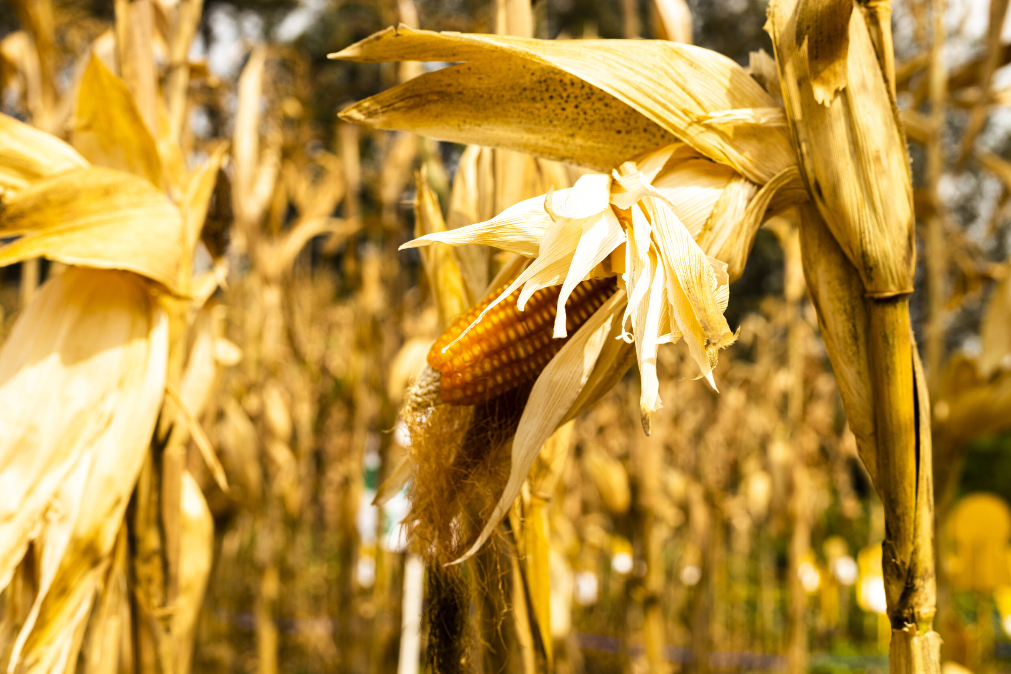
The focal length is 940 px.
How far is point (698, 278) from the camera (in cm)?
38.1
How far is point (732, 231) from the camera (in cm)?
43.5
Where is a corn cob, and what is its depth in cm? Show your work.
Location: (508, 340)
Endpoints: (440, 383), (614, 280)
Size in pixels = √((614 - 440)² + (383 - 280)²) = 202 px
Physical size ≈ 9.3 cm
Distance = focal length × physical size / size in pixels = 940 × 9.3 / 202 = 43.3 cm
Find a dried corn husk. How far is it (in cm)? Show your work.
Location: (581, 98)
Endpoints: (335, 58), (784, 130)
Size in pixels = √((784 - 335)² + (130 - 58)²) = 455 px
Physical size ≈ 22.0 cm
Distance = focal length × physical size / size in pixels = 940 × 22.0 / 455 = 45.5 cm
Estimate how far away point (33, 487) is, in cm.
54.0
